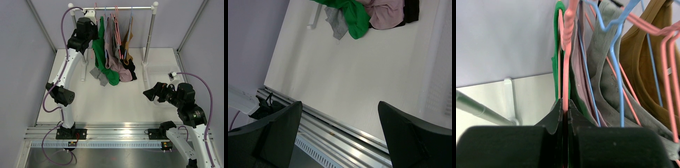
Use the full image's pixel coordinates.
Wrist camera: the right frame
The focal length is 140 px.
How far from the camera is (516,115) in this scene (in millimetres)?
504

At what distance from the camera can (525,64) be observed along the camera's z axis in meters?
0.49

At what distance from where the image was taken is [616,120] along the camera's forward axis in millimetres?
290

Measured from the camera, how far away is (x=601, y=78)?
0.30 m

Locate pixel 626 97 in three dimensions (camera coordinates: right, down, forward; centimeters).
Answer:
(10.3, 2.2, 24.0)

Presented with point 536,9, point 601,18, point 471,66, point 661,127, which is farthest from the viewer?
point 471,66

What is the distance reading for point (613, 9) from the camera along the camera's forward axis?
0.20 metres

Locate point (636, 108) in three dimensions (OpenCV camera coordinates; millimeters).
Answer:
(115, 39, 230)

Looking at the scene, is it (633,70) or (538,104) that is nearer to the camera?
(633,70)

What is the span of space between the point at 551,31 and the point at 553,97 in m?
0.26

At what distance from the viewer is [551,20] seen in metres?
0.34

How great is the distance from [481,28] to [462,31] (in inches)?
1.80

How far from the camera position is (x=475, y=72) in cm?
46.9

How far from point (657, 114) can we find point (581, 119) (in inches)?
9.03

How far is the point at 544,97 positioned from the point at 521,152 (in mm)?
519

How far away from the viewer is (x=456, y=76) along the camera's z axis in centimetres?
46.9
